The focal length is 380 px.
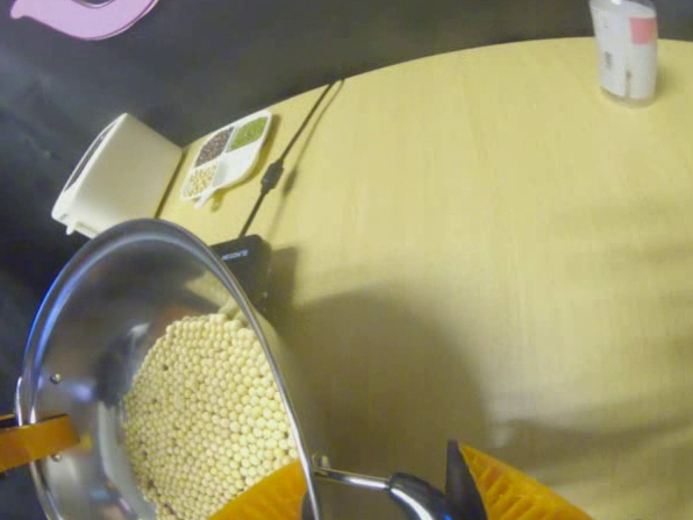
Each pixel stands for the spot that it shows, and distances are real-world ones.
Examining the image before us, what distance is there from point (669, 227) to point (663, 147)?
0.102 metres

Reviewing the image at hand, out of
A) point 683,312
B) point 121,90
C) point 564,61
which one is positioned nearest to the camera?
point 683,312

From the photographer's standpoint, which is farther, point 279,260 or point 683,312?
point 279,260

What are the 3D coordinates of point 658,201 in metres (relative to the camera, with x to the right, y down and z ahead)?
(0.245, -0.063, 0.219)

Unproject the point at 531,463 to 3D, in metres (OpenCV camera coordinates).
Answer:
(0.119, 0.149, 0.186)

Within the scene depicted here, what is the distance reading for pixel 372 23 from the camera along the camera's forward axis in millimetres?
393

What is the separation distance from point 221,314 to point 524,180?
0.267 metres

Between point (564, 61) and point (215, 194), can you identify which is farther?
point (215, 194)

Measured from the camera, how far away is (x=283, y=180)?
44.9 centimetres

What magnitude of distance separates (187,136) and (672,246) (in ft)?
2.296

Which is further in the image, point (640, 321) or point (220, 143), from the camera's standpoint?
point (220, 143)

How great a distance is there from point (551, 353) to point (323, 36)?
49.5 centimetres

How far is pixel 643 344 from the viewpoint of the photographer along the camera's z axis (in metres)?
0.184

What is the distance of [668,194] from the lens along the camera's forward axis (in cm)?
21.6

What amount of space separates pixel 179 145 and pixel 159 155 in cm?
5.7

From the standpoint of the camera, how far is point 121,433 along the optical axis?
0.227 m

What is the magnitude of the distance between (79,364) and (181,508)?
5.78 inches

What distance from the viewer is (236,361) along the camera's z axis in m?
0.206

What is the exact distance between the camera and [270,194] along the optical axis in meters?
0.447

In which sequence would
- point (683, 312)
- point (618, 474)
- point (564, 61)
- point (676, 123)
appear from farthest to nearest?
1. point (564, 61)
2. point (676, 123)
3. point (683, 312)
4. point (618, 474)

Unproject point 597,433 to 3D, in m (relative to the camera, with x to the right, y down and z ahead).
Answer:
(0.159, 0.123, 0.174)

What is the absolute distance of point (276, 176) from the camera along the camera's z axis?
0.413m

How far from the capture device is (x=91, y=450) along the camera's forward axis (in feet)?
0.695
